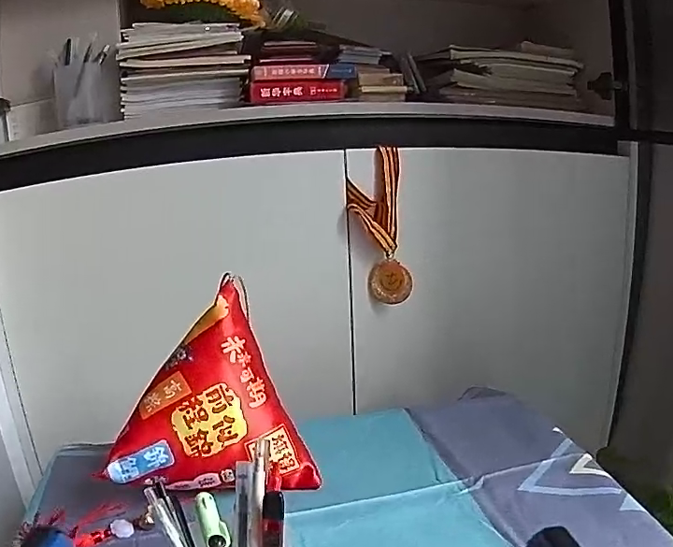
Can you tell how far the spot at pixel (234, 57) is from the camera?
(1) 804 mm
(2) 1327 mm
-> (1) 804 mm
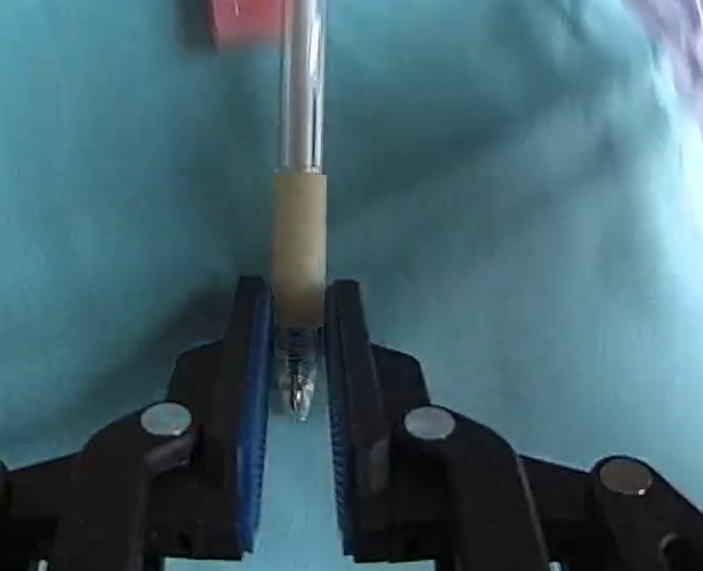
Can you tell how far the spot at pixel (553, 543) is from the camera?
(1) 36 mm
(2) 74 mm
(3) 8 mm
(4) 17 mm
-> (2) 74 mm
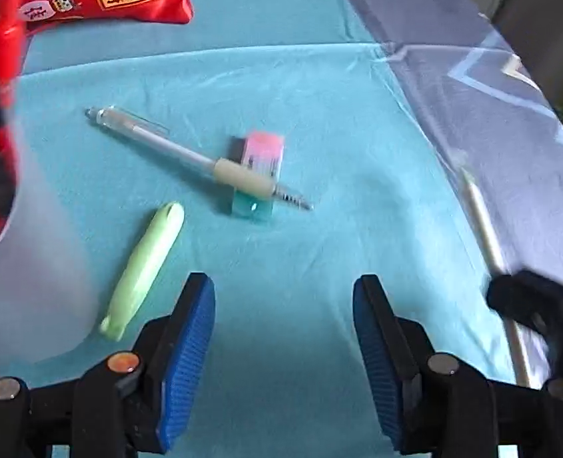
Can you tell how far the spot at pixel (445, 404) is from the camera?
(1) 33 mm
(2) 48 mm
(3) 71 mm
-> (3) 71 mm
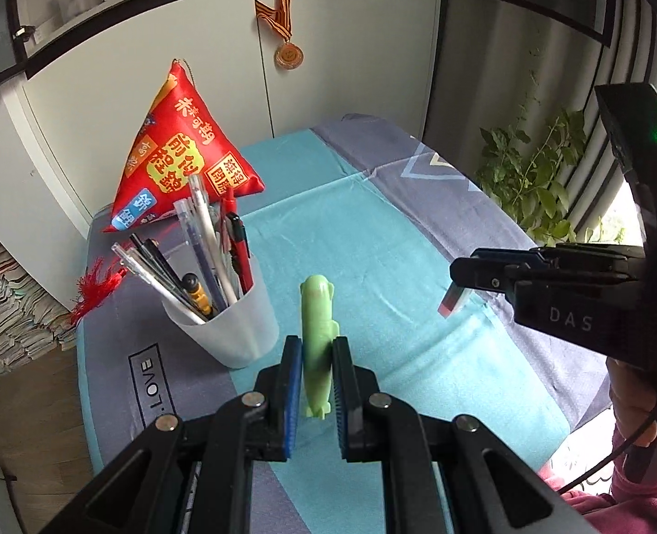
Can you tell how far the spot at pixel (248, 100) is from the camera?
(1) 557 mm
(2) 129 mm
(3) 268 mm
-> (1) 557 mm
